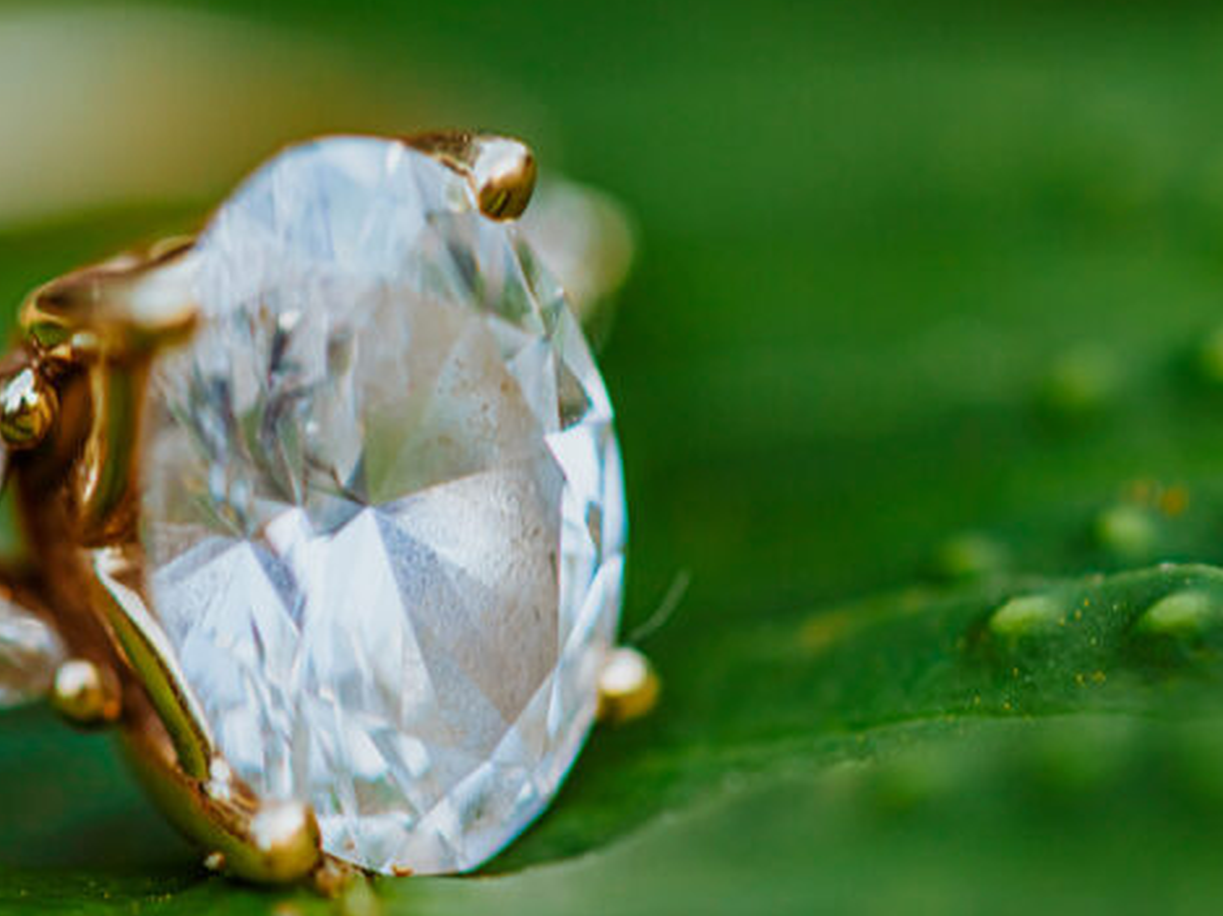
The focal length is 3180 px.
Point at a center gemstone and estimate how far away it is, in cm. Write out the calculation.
Position in the image: (387, 504)
Endpoints: (337, 137), (428, 870)
Span in pixels = sqrt((428 - 337)**2 + (870 - 137)**2) = 739 px
Actual span ~ 1.0 cm
Depth = focal length * actual span / span in pixels = 3180 * 1.0 / 739 = 4.3 cm
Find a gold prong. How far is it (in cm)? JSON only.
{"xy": [189, 745], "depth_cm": 4.3}
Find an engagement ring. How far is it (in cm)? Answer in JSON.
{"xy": [134, 421], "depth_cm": 4.4}
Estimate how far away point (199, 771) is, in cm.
4.3
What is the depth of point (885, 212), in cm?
5.8
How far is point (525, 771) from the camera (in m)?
0.043
